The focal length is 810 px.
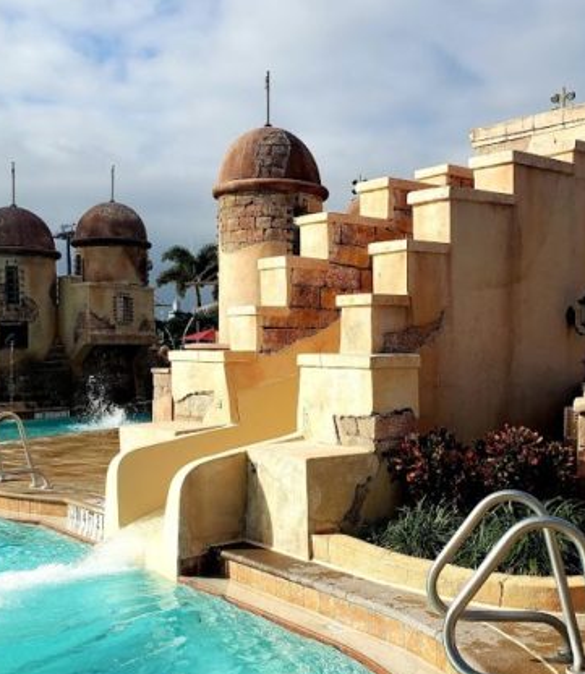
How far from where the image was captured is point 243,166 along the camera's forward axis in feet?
38.5

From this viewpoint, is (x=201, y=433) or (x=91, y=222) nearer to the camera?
(x=201, y=433)

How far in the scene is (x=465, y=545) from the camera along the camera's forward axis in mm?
5665

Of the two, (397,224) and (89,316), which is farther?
(89,316)

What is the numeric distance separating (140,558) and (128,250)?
25060 millimetres

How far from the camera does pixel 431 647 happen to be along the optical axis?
470cm

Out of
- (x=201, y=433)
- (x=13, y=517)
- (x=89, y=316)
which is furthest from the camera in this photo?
(x=89, y=316)

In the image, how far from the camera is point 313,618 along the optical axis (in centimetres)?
553

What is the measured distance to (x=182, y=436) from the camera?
316 inches

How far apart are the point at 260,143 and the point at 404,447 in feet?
21.3

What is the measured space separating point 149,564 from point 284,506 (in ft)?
4.51

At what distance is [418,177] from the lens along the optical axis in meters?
8.70

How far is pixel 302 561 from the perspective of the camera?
617 centimetres

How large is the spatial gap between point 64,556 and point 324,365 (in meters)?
3.29

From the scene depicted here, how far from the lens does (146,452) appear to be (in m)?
7.82

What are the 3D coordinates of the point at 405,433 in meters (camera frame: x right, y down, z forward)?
(0.95, 0.80, 6.74)

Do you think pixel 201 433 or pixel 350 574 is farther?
pixel 201 433

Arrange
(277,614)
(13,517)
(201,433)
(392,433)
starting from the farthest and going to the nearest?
(13,517)
(201,433)
(392,433)
(277,614)

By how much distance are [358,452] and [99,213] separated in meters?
26.7

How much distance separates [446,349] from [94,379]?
2439cm

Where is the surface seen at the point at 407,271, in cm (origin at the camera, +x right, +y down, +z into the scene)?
(100, -57, 699)

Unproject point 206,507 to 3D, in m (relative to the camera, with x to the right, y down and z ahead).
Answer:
(-0.69, 1.38, 6.59)

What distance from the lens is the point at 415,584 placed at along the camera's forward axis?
5428 mm
